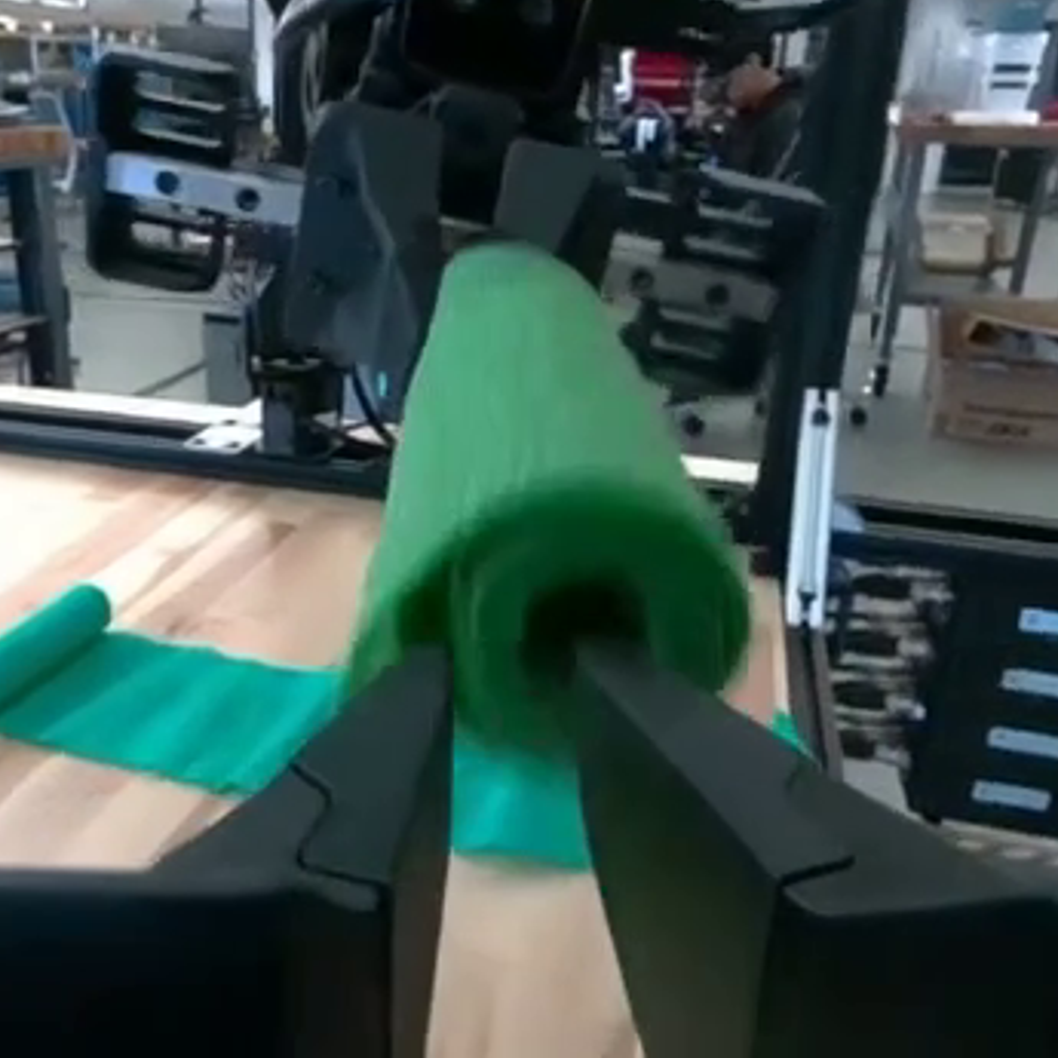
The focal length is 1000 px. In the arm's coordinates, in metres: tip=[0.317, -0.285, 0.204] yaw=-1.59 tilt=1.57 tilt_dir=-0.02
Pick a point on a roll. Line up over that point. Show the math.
Roll: at (529, 443)
Spot straight below the gripper: (502, 687)
Error right in the image: about 0.003 m
Error up in the image: about 0.013 m
Image right, in the arm's axes = (cos(yaw), sin(yaw)) = (cos(-1.59), sin(-1.59)) = (-0.019, -1.000)
Image up, in the arm's axes = (-sin(yaw), cos(yaw)) = (1.000, -0.019)
Move = error right * image right + error up * image up = 0.003 * (-0.019, -1.000) + 0.013 * (1.000, -0.019) = (0.013, -0.003) m
Target = tip + move = (0.317, -0.285) + (0.013, -0.003) = (0.330, -0.288) m
Distance to move = sqrt(0.013^2 + (-0.003)^2) = 0.013 m
Already lined up (within 0.02 m)? 0.013 < 0.02, so yes
